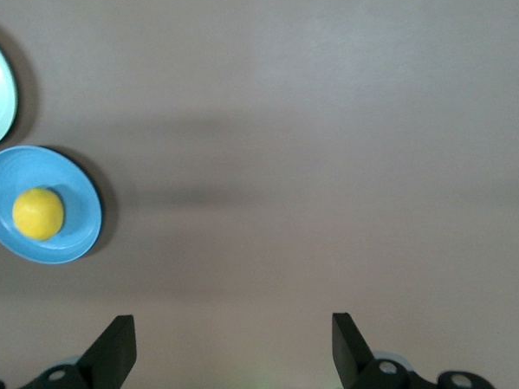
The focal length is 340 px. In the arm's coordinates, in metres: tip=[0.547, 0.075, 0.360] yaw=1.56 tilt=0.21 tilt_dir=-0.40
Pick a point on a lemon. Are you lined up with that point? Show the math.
Lemon: at (38, 210)
Where the gripper would land: (266, 163)
Gap right in the picture ≈ -0.329 m
Gap up in the picture ≈ -0.058 m
Picture right, in the arm's axes = (cos(yaw), sin(yaw)) = (cos(1.56), sin(1.56)) = (0.011, 1.000)
Picture up, in the arm's axes = (-sin(yaw), cos(yaw)) = (-1.000, 0.011)
Move = gap right × picture right + gap up × picture up = -0.329 × (0.011, 1.000) + (-0.058) × (-1.000, 0.011) = (0.054, -0.330) m
Target = tip + move = (0.547, 0.075) + (0.054, -0.330) = (0.601, -0.255) m
Distance to move = √(0.054² + (-0.330)²) = 0.334 m
Lined up (within 0.02 m)? 0.334 ≥ 0.02, so no
